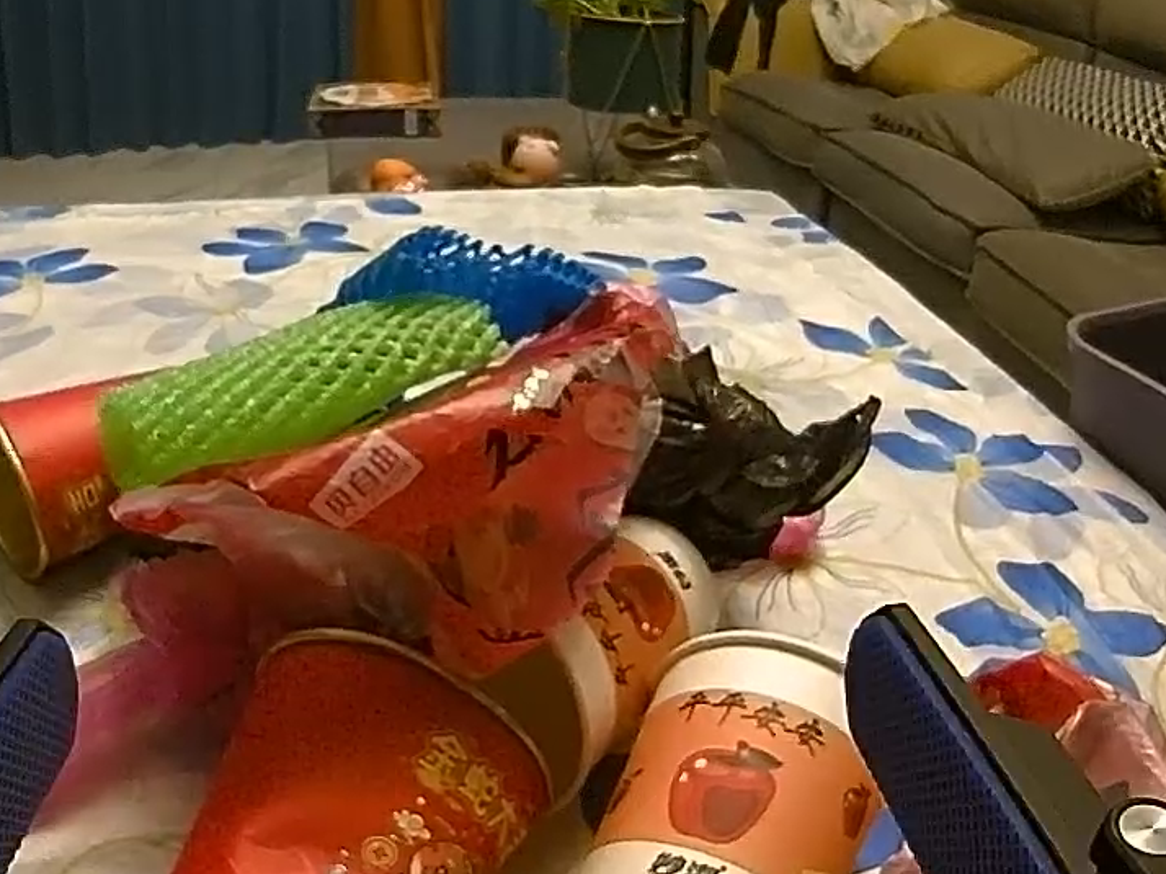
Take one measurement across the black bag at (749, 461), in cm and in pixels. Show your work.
True size ≈ 5.2 cm
Edges: (718, 568), (767, 403)
Size in the image = √((767 - 718)² + (568 - 403)²) = 172 px
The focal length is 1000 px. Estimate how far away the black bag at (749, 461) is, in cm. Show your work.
Depth = focal length · true size / size in the image = 1000 · 5.2 / 172 = 30.2 cm
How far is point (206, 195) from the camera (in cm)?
278.5
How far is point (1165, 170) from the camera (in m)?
1.583
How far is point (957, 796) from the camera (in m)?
0.080
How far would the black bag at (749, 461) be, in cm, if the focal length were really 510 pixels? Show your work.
Depth = focal length · true size / size in the image = 510 · 5.2 / 172 = 15.4 cm
